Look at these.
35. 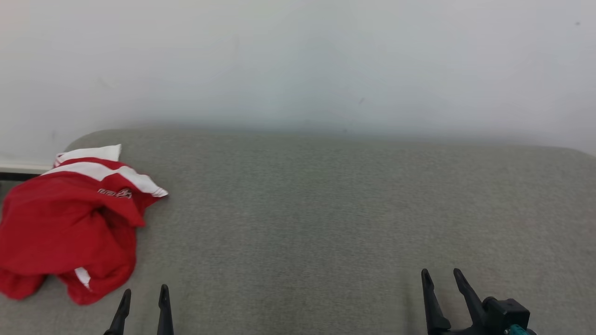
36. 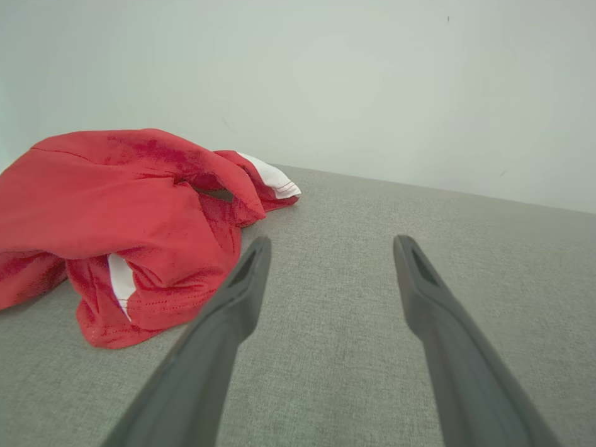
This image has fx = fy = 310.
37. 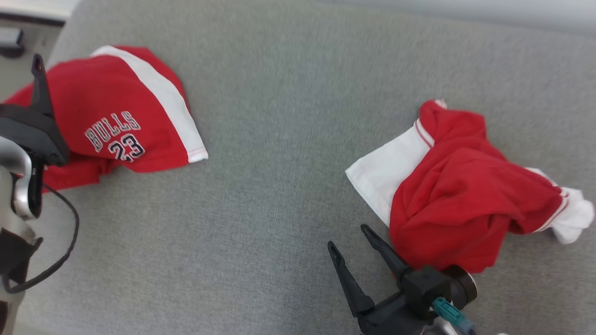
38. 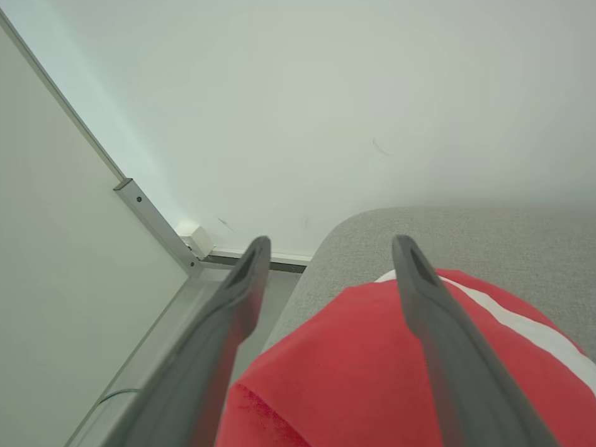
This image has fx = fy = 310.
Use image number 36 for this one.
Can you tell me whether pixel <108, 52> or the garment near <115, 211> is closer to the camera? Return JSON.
{"value": "garment near <115, 211>"}
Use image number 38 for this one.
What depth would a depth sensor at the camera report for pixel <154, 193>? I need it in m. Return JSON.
{"value_m": 0.785}
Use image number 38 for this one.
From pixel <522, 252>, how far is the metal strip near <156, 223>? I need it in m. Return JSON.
{"value_m": 0.760}
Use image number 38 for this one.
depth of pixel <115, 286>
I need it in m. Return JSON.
{"value_m": 0.719}
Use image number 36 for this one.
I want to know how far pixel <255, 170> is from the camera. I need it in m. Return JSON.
{"value_m": 0.339}
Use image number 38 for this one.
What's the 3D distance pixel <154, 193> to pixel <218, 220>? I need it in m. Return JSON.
{"value_m": 0.163}
